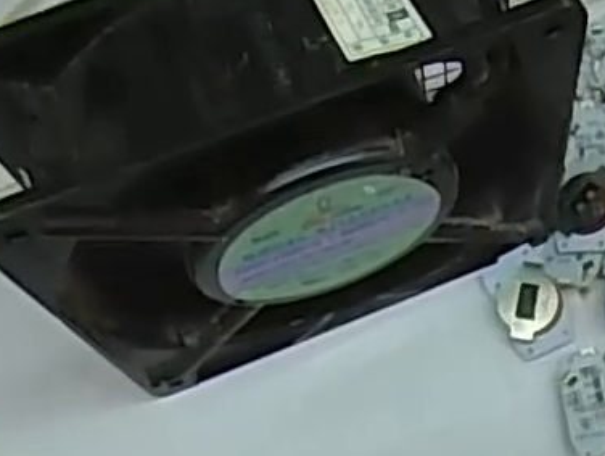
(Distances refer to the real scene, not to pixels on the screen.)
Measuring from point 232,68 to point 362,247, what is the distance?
71 millimetres

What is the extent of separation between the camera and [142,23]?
0.201 m

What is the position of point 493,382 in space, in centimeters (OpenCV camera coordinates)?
(5.2, 4.3, 28.0)

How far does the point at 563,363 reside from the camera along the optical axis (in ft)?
0.901

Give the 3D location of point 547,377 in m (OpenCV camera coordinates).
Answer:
(0.067, 0.041, 0.275)

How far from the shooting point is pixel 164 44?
7.81 inches

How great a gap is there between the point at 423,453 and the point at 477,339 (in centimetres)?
3.5

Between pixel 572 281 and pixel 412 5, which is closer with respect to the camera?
pixel 412 5

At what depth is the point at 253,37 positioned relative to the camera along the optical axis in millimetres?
193

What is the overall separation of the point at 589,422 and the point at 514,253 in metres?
0.052

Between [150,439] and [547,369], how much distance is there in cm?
11.0

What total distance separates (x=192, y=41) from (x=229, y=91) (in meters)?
0.013

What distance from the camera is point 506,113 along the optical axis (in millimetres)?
260

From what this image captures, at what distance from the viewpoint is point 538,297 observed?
0.912 ft

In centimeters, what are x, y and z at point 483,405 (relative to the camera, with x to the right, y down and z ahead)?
(4.9, 4.9, 27.8)

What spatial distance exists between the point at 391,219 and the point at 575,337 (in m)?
0.072

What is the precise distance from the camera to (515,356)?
11.04 inches

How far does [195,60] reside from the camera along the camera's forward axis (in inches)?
7.63

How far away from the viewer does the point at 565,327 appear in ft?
0.914
